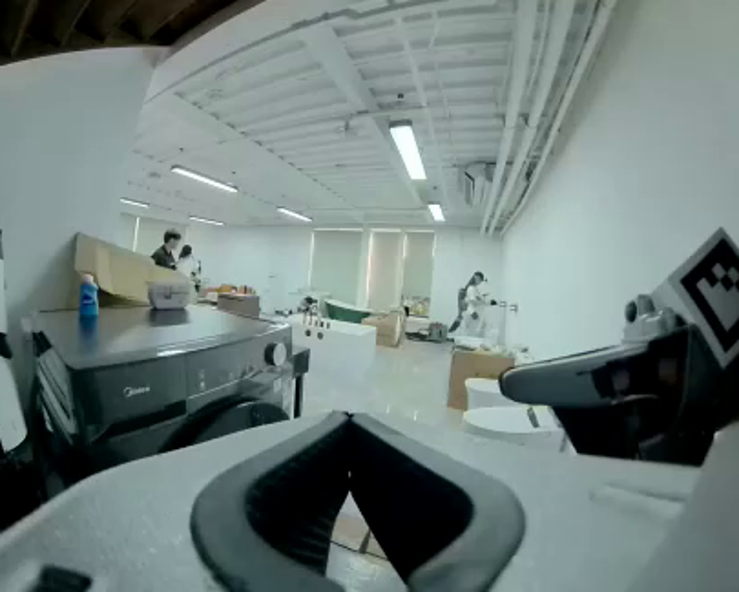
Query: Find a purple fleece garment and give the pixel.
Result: Not found
